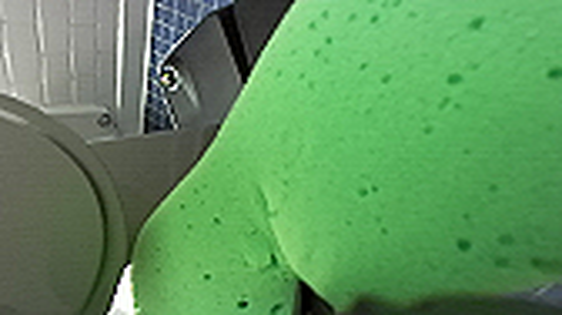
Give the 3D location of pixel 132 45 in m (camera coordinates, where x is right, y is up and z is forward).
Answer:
(-0.521, 0.425, 1.077)

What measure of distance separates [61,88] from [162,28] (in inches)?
16.31

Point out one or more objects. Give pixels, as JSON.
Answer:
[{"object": "bright green sponge", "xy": [403, 152]}]

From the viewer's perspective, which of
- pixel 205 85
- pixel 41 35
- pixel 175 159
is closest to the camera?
pixel 175 159

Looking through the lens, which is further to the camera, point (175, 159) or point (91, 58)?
point (91, 58)

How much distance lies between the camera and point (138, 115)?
1.194 m

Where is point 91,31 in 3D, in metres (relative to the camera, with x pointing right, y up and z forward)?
(-0.630, 0.446, 1.011)

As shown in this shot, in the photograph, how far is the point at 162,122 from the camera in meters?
1.121

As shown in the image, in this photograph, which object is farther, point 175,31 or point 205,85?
point 175,31

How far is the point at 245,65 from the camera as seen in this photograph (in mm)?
557

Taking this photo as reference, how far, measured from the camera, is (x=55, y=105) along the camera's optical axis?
3.332 ft

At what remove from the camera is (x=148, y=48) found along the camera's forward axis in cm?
104.4

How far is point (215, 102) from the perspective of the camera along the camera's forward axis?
590 millimetres

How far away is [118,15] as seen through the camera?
3.431 feet

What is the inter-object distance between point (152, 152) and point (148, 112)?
1067mm

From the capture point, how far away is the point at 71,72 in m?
1.017

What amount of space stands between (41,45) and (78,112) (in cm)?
22.5

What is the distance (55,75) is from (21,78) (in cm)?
9.4
